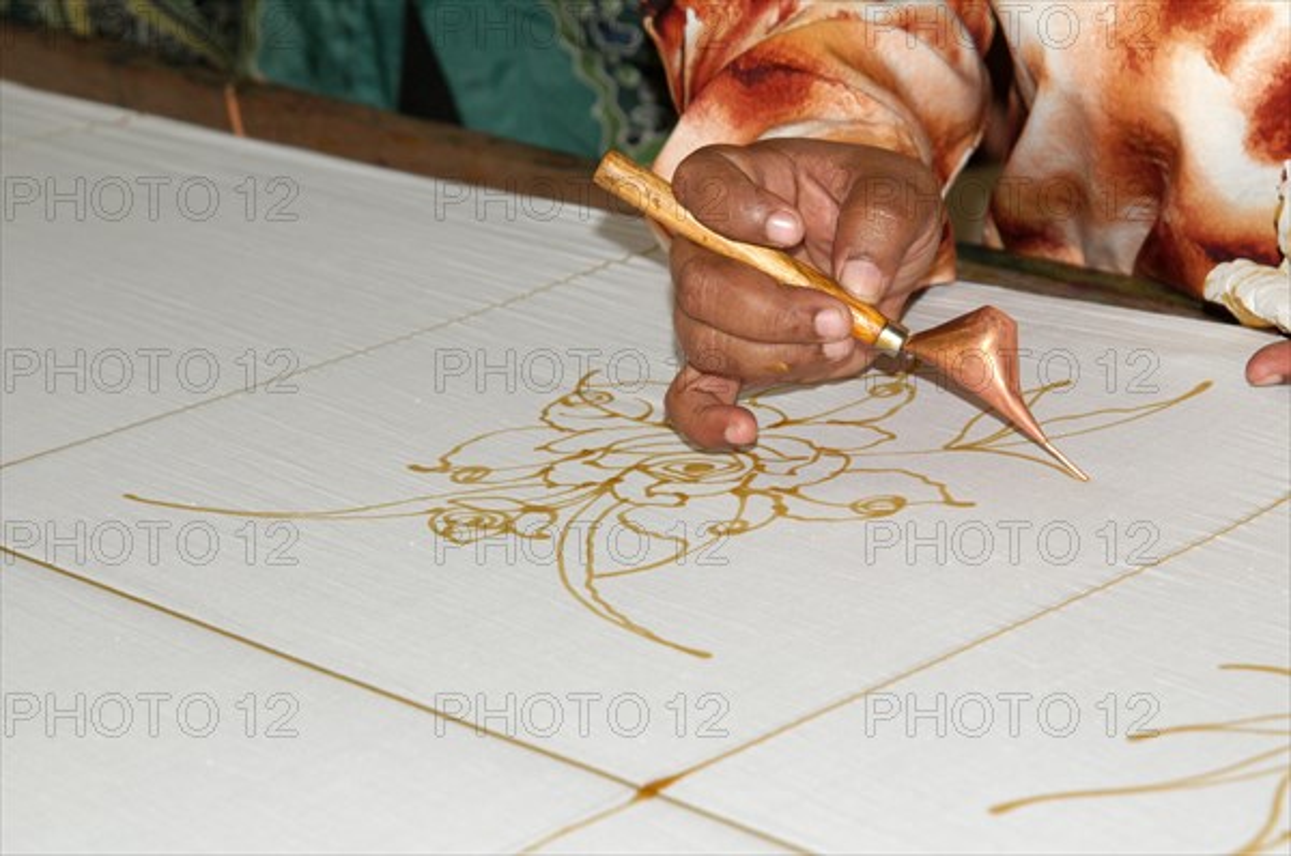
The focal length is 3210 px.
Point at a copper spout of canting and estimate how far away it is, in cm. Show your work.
Position in the image: (986, 368)
Opposite edges: (945, 323), (1087, 480)
Apparent span = √((1087 - 945)² + (480 - 323)²) = 212 px
Actual span ≈ 5.8 cm
Distance from the camera = focal length · actual span / apparent span = 3210 · 5.8 / 212 = 87.8 cm
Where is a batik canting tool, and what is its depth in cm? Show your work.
Position in the image: (941, 345)
Opposite edges: (597, 168), (1087, 478)
Apparent span = √((1087 - 597)² + (478 - 168)²) = 580 px
Actual span ≈ 16.0 cm
Distance from the camera = focal length · actual span / apparent span = 3210 · 16.0 / 580 = 88.6 cm
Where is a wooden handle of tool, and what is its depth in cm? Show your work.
Position in the image: (702, 235)
Opposite edges: (599, 166), (883, 327)
Apparent span = √((883 - 599)² + (327 - 166)²) = 326 px
Actual span ≈ 9.3 cm
Distance from the camera = focal length · actual span / apparent span = 3210 · 9.3 / 326 = 91.6 cm
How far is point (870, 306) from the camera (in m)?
0.894
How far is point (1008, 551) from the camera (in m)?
0.833
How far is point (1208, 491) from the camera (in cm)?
86.0
